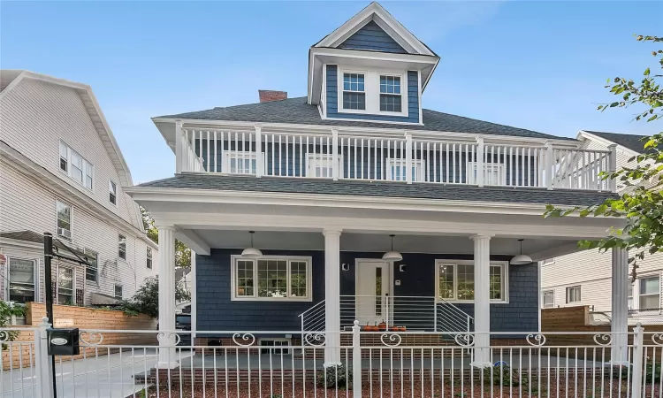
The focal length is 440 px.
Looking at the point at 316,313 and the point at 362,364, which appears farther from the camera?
the point at 316,313

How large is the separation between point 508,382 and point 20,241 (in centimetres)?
1281

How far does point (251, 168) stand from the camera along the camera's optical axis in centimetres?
1138

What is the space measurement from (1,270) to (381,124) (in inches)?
432

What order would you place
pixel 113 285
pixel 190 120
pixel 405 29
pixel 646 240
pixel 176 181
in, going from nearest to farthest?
pixel 646 240
pixel 176 181
pixel 190 120
pixel 405 29
pixel 113 285

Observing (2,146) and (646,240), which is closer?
(646,240)

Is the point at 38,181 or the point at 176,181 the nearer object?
the point at 176,181

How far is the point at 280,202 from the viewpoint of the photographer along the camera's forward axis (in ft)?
24.5

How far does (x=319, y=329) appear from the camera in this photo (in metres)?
11.5

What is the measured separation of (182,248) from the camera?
38531 millimetres

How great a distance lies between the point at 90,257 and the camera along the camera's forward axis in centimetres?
1684

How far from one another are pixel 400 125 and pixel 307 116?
2602 mm

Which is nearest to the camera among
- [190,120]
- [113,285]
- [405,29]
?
[190,120]

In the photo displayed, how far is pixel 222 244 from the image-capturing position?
36.2 feet

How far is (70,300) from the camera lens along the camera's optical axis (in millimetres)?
15367

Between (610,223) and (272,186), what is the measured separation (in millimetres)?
6566

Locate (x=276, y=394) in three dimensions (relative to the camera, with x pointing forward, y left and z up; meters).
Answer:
(6.88, 0.87, -3.09)

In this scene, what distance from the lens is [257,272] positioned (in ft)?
38.6

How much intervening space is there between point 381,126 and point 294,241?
3873mm

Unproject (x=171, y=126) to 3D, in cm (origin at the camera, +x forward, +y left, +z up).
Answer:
(1080, 395, 179)

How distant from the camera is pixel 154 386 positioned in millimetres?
7297

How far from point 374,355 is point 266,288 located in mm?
3445

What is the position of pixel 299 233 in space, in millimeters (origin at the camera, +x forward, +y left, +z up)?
(9477, 702, -760)
